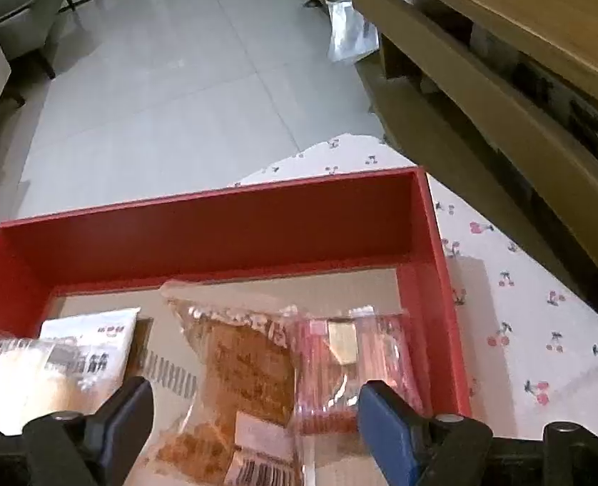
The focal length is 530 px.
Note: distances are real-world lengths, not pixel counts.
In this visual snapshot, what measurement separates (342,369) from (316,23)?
1302mm

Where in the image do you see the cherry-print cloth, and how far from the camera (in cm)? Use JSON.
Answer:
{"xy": [569, 341], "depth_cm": 27.8}

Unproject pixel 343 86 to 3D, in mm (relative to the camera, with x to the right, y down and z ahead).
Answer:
(97, -330, 1093)

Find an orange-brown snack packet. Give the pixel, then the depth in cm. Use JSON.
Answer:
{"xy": [249, 392], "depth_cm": 25.1}

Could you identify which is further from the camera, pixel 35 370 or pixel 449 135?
pixel 449 135

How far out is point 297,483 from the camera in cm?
23.5

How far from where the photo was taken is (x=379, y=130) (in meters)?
0.954

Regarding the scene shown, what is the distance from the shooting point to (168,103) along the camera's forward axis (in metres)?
1.187

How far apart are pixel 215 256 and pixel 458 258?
0.159 m

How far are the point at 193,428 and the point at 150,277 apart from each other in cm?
15.8

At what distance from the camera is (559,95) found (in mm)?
383

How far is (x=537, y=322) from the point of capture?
291mm

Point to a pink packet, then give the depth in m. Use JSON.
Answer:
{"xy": [349, 362], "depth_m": 0.260}

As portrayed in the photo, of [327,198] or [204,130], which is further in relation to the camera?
[204,130]

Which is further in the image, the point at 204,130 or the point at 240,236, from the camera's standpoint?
the point at 204,130

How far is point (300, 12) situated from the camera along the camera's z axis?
4.791 ft

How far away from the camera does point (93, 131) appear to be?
1167 millimetres

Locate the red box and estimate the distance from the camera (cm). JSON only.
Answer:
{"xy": [207, 228], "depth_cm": 32.5}

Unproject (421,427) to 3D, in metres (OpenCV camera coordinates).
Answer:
(0.025, 0.037, 0.100)

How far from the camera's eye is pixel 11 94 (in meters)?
1.394

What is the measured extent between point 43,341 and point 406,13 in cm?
49.1
